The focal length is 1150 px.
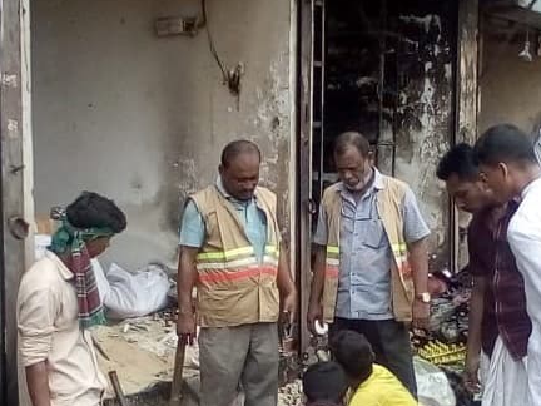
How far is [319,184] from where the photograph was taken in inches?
344

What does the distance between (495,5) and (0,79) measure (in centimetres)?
643

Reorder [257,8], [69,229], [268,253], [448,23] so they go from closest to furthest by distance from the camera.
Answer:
[69,229] → [268,253] → [257,8] → [448,23]

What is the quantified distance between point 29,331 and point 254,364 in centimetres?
170

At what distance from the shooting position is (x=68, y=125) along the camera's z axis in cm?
827

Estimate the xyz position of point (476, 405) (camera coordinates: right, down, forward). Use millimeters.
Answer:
(1381, 1356, 7571)

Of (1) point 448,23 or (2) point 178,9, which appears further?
(1) point 448,23

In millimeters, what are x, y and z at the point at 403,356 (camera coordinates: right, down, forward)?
(754, 866, 6411)

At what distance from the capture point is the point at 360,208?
6.30 meters

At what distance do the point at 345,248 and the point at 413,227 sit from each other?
0.40 meters

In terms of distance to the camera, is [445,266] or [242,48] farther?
[445,266]

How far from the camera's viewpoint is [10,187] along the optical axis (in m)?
5.23

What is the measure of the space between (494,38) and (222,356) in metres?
8.08

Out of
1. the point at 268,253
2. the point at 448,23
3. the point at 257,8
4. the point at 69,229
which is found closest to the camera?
the point at 69,229

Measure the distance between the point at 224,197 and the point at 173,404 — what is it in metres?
1.43

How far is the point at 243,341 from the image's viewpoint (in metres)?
5.89

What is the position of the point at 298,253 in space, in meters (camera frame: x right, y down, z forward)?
(0.20, 0.35, 7.90)

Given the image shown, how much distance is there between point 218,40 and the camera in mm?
7902

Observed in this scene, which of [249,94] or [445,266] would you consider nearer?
[249,94]

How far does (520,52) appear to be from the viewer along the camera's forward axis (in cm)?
1329

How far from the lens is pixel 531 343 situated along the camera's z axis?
4855 mm

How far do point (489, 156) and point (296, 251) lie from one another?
3.13 m

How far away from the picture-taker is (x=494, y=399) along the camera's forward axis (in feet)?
17.1
